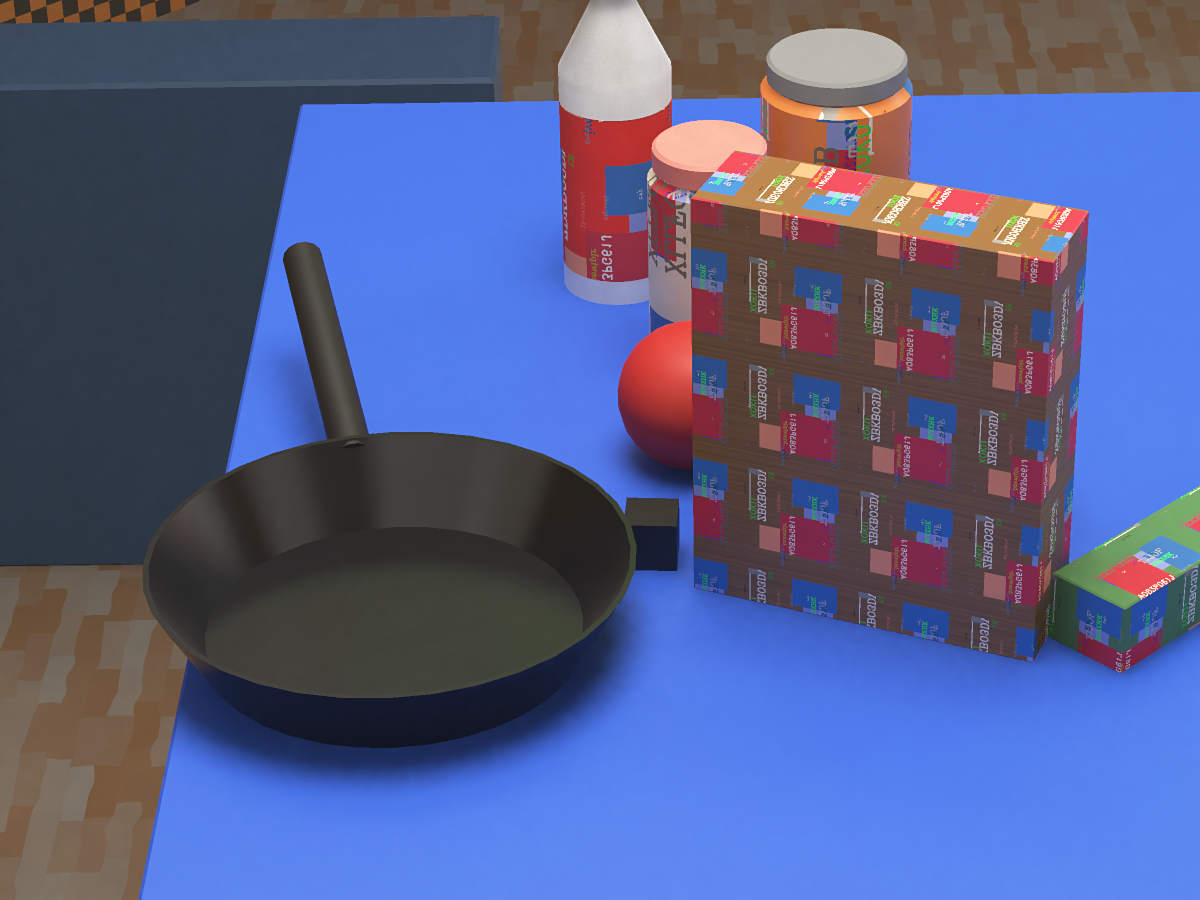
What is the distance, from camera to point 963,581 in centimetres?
164.8

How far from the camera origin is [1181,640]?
1.67 m

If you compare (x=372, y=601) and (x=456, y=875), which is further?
(x=372, y=601)

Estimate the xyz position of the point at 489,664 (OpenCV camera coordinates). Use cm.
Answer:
(-5.3, 10.4, 165.7)

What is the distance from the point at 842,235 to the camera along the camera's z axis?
1.58 meters

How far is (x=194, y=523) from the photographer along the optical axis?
1713 millimetres

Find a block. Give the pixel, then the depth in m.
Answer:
[655,532], 1.722 m

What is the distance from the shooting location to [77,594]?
3284mm

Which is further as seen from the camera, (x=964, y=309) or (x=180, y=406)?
(x=180, y=406)

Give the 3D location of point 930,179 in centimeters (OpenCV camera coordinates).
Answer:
(20.3, -16.6, 210.8)

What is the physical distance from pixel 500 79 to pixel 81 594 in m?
0.64

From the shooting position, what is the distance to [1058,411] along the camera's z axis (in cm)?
160.6

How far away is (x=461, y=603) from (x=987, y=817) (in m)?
0.30

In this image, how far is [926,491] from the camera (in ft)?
5.35

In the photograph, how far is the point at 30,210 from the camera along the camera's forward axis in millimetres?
3127

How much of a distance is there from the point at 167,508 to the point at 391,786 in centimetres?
174.1

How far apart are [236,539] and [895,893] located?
0.41 meters

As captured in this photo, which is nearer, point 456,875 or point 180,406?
point 456,875
